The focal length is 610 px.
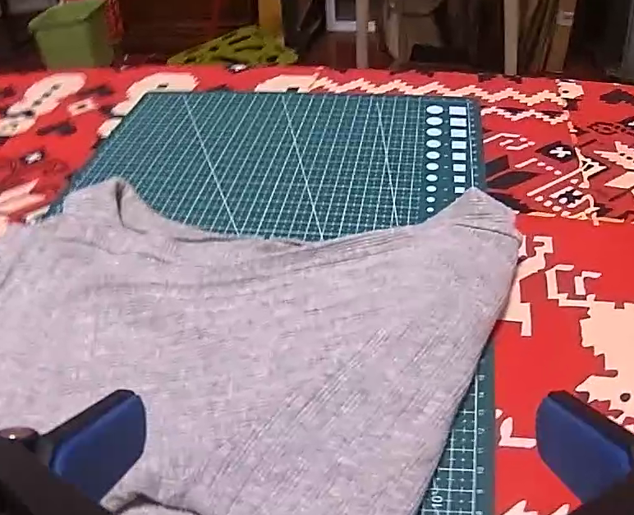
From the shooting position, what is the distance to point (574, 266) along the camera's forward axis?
1.075 ft

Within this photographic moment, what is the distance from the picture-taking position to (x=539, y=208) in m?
0.370

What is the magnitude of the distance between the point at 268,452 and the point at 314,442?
0.019 meters

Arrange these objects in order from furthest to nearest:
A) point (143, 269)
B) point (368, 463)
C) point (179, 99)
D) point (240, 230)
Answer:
point (179, 99) > point (240, 230) > point (143, 269) > point (368, 463)

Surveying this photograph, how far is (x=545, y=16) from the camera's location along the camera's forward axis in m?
1.523

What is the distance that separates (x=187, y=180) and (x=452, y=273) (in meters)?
0.209

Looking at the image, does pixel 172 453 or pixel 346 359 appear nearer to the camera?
pixel 172 453

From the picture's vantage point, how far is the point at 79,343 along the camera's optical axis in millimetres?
290

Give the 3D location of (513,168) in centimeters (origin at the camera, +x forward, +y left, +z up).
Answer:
(40.7, -13.6, 6.2)

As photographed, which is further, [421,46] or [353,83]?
[421,46]

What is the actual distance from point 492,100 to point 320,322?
29.8cm

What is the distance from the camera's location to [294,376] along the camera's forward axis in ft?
0.850

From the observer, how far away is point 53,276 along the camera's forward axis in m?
0.335

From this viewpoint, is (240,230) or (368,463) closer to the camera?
(368,463)

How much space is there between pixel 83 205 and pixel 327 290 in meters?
0.173

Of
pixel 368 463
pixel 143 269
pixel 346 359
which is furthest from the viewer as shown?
pixel 143 269

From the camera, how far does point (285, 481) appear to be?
225 millimetres

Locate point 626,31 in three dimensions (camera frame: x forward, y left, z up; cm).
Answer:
(139.1, -81.6, 59.9)

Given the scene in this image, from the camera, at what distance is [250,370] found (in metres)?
0.267

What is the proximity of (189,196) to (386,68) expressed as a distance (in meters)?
1.370

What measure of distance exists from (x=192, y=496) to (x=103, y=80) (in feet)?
1.549

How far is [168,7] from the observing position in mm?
1775

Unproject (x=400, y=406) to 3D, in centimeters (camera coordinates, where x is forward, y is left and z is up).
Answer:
(24.8, -3.4, -6.2)
